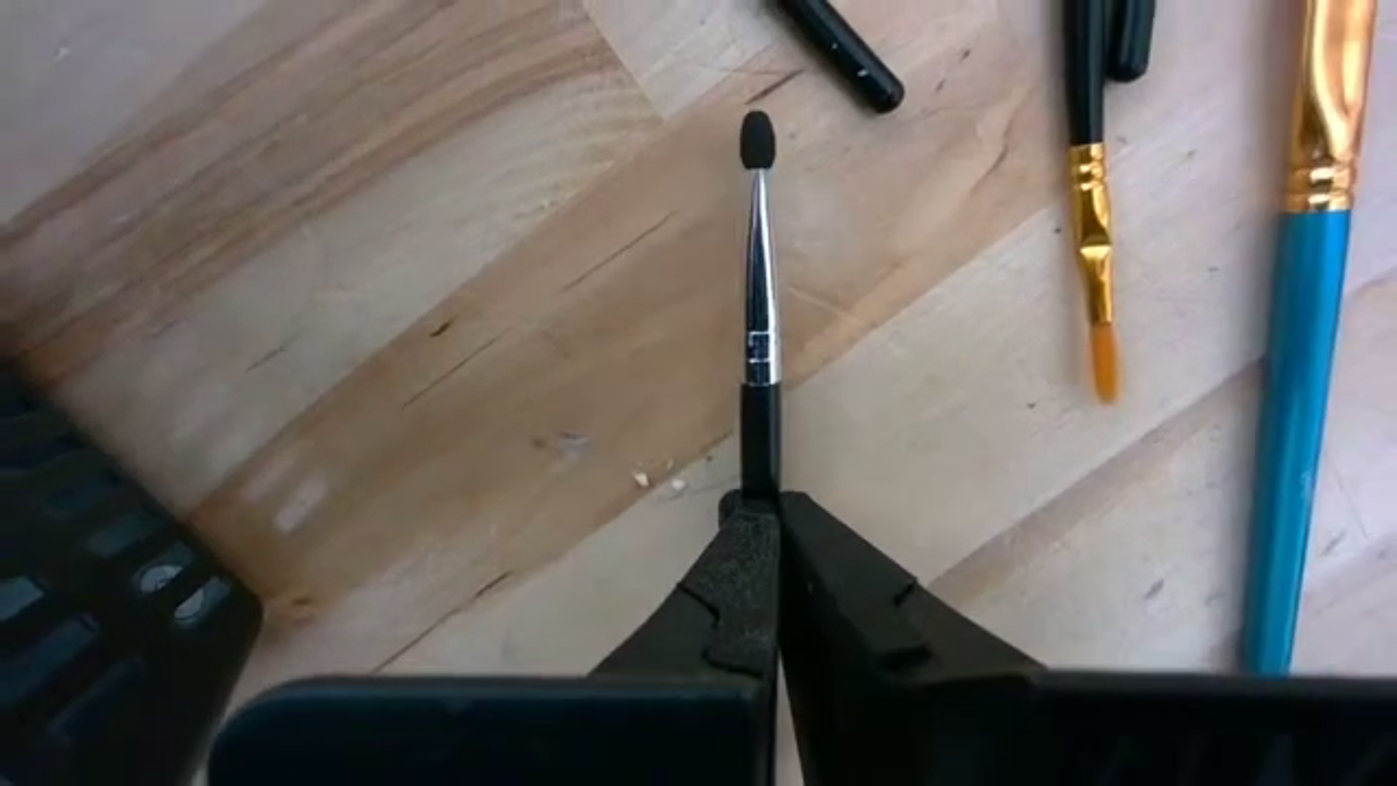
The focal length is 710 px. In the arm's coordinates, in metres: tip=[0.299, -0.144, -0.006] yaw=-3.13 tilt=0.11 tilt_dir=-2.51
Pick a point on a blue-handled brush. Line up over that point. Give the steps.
Blue-handled brush: pixel (1291, 437)
Going straight down, the gripper lands at: (762, 503)
Error right in the image ~ 0.086 m
Error up in the image ~ 0.011 m
Image right, in the arm's axes = (cos(yaw), sin(yaw)) = (cos(-3.13), sin(-3.13)) = (-1.000, -0.012)
Image up, in the arm's axes = (-sin(yaw), cos(yaw)) = (0.012, -1.000)
Move = error right * image right + error up * image up = 0.086 * (-1.000, -0.012) + 0.011 * (0.012, -1.000) = (-0.086, -0.012) m
Target = tip + move = (0.299, -0.144) + (-0.086, -0.012) = (0.213, -0.156) m
Length of the move = sqrt((-0.086)**2 + (-0.012)**2) = 0.087 m
Lined up before the move (within 0.02 m)? 0.087 >= 0.02, so no
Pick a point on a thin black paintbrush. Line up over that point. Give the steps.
Thin black paintbrush: pixel (758, 328)
Going straight down, the gripper lands at: (762, 503)
Error right in the image ~ -0.002 m
Error up in the image ~ 0.030 m
Image right, in the arm's axes = (cos(yaw), sin(yaw)) = (cos(-3.13), sin(-3.13)) = (-1.000, -0.012)
Image up, in the arm's axes = (-sin(yaw), cos(yaw)) = (0.012, -1.000)
Move = error right * image right + error up * image up = -0.002 * (-1.000, -0.012) + 0.030 * (0.012, -1.000) = (0.002, -0.030) m
Target = tip + move = (0.299, -0.144) + (0.002, -0.030) = (0.301, -0.174) m
Length of the move = sqrt(0.002**2 + (-0.030)**2) = 0.030 m
Lined up before the move (within 0.02 m)? 0.030 >= 0.02, so no
